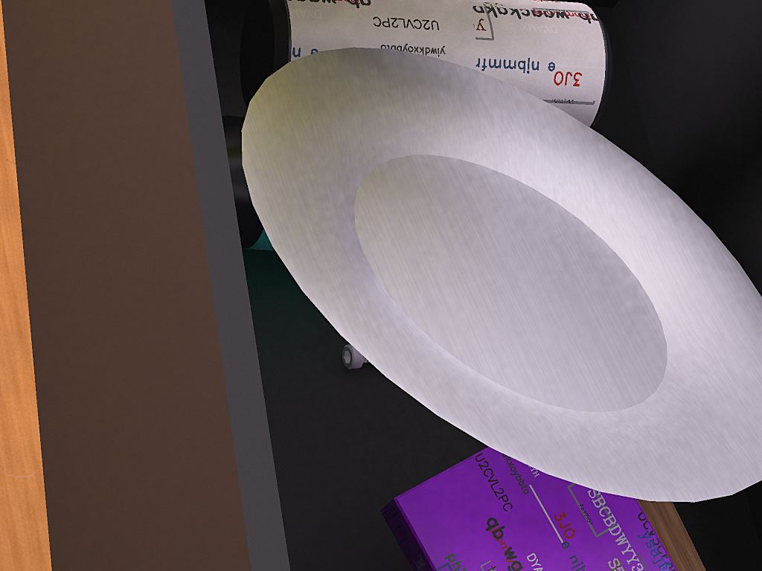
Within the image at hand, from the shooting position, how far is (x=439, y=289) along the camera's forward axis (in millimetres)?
629

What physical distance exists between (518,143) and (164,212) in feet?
0.580

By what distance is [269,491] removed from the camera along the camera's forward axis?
20.19 inches

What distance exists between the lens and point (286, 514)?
27.87 inches

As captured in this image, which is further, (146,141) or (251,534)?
(146,141)

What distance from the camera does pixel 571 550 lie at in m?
0.649

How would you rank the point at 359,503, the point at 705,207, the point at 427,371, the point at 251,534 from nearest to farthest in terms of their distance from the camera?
the point at 251,534, the point at 427,371, the point at 359,503, the point at 705,207

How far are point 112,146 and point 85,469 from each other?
10.4 centimetres

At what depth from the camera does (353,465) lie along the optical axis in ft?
2.396

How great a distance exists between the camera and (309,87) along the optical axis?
0.663 m

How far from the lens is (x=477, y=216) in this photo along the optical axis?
0.673 meters

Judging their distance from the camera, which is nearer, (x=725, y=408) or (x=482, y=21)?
(x=725, y=408)

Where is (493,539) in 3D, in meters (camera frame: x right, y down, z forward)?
(0.037, 0.083, 0.645)

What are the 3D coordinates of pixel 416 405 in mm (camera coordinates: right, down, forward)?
(14, 46, 756)

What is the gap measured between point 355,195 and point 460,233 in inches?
1.57

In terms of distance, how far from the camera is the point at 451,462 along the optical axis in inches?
29.47

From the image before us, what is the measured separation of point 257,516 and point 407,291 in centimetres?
13.2

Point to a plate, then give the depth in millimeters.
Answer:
(512,271), 658 millimeters
